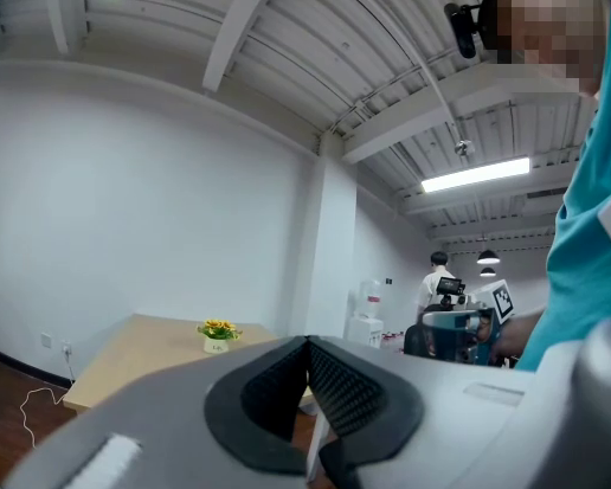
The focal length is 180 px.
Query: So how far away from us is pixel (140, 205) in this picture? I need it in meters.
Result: 0.935 m.
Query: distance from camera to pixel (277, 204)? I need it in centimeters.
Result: 160.6 cm.
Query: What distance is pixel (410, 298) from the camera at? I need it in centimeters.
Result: 313.0 cm.
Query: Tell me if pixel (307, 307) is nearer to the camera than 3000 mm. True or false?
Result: True.
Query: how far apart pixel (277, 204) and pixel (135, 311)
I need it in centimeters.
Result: 140.8 cm.
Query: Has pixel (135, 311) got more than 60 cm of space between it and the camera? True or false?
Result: True.
